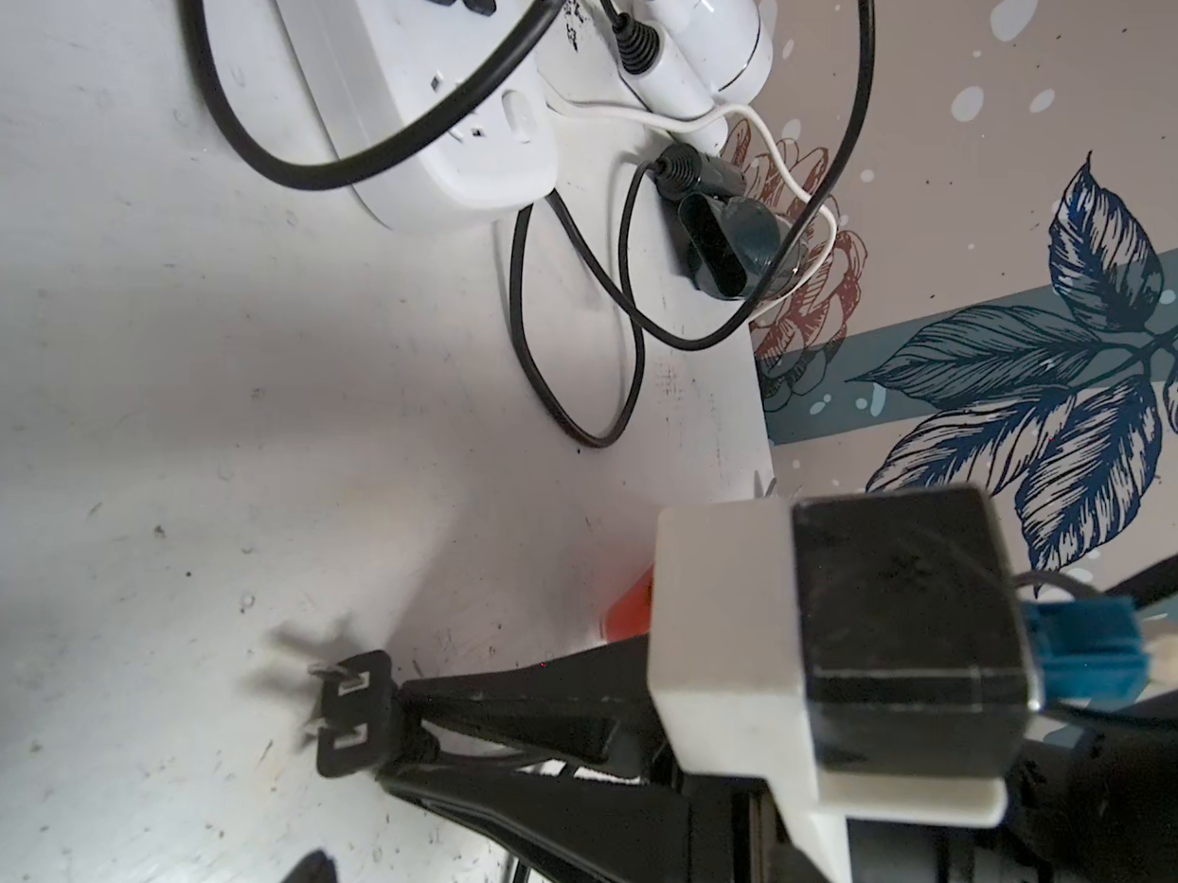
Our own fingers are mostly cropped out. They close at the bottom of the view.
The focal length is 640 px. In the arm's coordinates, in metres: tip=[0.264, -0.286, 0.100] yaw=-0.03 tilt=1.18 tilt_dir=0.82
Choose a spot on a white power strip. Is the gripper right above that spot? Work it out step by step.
White power strip: at (385, 48)
Going straight down, the gripper lands at: (212, 829)
Gap right in the image ≈ -0.002 m
Gap up in the image ≈ 0.184 m
Image right, in the arm's axes = (cos(yaw), sin(yaw)) = (cos(-0.03), sin(-0.03)) = (1.000, -0.030)
Image up, in the arm's axes = (-sin(yaw), cos(yaw)) = (0.030, 1.000)
Move = gap right × image right + gap up × image up = -0.002 × (1.000, -0.030) + 0.184 × (0.030, 1.000) = (0.004, 0.184) m
Goal = tip + move = (0.264, -0.286) + (0.004, 0.184) = (0.268, -0.102) m
Distance to move = √(0.004² + 0.184²) = 0.184 m
Lined up (within 0.02 m)? 0.184 ≥ 0.02, so no
